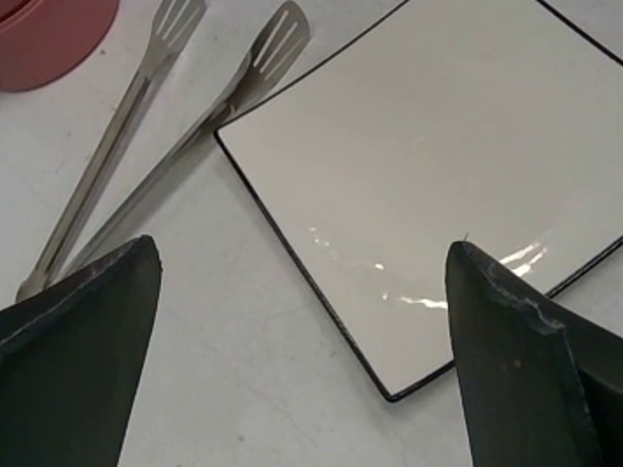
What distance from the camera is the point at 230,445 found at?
1.236ft

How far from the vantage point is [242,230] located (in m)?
0.435

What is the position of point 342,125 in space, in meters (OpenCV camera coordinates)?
(0.019, -0.068, 0.423)

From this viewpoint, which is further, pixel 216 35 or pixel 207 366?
pixel 216 35

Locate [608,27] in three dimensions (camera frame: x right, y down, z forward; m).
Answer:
(0.181, -0.126, 0.404)

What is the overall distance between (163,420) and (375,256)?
15.2 centimetres

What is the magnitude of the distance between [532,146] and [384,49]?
0.398ft

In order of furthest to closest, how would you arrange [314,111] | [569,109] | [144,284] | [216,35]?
[216,35] > [314,111] > [569,109] > [144,284]

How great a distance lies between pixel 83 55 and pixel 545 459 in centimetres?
55.0

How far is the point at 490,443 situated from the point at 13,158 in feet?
1.679

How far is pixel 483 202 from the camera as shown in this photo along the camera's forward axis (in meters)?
0.371

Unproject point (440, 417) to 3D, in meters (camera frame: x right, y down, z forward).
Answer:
(0.064, 0.090, 0.344)

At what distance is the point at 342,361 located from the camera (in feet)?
1.228

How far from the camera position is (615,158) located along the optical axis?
1.153ft

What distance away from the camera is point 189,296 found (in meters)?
0.427

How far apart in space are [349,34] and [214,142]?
0.399ft

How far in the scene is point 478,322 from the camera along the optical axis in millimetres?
122

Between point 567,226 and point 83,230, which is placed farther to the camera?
point 83,230

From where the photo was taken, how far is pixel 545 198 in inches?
14.11

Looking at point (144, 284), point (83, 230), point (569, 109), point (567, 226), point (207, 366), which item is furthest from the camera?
point (83, 230)

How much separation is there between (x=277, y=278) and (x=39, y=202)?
211 millimetres

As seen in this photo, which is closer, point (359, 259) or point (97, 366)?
point (97, 366)

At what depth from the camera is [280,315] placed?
399mm
